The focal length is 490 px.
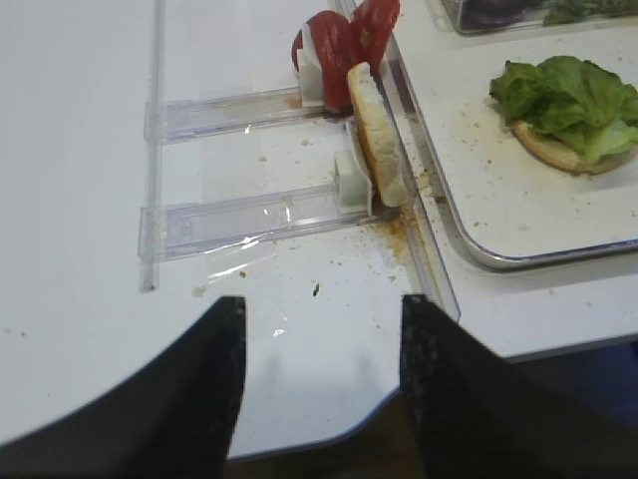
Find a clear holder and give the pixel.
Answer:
[250, 210]

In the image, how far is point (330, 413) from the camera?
0.297 m

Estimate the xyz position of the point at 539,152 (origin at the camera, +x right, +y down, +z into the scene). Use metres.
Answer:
(0.170, -0.050, 0.380)

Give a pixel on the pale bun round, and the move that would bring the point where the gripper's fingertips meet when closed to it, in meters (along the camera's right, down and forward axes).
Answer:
(378, 135), offset (0.037, -0.081, 0.199)

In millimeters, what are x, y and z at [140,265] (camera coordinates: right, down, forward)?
(-131, 36, 358)

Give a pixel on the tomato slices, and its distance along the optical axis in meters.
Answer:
(344, 41), 0.384 meters

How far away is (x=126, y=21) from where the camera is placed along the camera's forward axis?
51.8 cm

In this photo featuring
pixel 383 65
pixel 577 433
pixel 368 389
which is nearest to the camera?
pixel 577 433

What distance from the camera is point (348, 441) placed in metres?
0.299

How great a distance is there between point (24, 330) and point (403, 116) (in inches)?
13.01

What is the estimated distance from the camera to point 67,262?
36.3cm

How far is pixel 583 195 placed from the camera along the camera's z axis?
36.5 cm

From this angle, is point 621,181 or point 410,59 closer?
point 621,181

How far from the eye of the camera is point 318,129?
42.7 centimetres

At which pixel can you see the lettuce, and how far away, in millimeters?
[568, 95], 349 millimeters

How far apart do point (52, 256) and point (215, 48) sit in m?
0.250

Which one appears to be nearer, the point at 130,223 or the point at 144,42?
the point at 130,223

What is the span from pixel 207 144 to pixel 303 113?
0.290ft

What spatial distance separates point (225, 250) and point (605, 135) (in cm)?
28.6

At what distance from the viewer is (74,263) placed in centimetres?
36.2

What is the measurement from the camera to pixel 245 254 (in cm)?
35.9

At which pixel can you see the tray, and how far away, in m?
[498,254], 0.326 m
